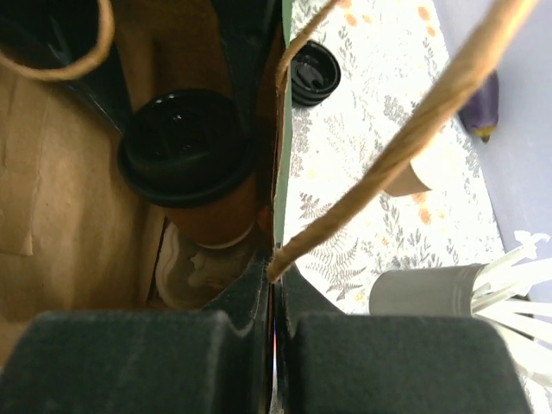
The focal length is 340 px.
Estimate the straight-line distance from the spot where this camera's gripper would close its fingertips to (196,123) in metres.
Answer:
0.099

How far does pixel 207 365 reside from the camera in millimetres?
32

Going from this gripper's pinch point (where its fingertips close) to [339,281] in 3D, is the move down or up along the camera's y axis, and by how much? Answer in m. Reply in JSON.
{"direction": "down", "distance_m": 0.077}

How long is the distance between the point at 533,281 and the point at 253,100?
36.1 centimetres

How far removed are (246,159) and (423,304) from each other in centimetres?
30.5

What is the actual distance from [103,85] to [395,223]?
45.2 cm

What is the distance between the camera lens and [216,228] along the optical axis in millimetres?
249

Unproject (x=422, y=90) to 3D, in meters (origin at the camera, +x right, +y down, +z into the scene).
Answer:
(0.269, -0.221, 0.619)

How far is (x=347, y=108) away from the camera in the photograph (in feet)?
1.753

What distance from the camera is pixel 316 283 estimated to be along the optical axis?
44.6 centimetres

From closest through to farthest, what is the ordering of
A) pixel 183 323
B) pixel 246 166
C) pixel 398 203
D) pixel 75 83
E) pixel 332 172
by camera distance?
1. pixel 183 323
2. pixel 75 83
3. pixel 246 166
4. pixel 332 172
5. pixel 398 203

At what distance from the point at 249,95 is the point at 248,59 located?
0.96 inches

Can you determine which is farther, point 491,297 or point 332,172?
point 332,172

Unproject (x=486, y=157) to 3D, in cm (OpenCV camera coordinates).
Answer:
(40.5, -10.3, 64.8)

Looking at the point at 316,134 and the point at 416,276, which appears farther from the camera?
the point at 316,134

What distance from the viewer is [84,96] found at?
16.8 centimetres

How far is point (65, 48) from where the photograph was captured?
0.145 metres

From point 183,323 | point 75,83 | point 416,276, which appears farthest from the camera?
point 416,276

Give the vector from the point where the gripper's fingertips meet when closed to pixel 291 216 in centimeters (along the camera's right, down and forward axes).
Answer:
(2.1, -1.1, 30.2)

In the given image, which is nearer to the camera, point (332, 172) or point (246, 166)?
point (246, 166)

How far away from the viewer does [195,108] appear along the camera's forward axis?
0.202 metres

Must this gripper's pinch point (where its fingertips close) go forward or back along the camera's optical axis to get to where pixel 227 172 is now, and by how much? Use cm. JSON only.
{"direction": "forward", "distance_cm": 4.4}

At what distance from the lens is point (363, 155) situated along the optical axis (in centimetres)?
52.7

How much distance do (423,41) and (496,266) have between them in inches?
19.62

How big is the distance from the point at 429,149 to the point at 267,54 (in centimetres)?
37.8

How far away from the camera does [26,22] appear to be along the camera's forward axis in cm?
12.5

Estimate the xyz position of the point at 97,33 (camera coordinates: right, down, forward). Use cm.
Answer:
(-8.9, -8.8, 16.6)
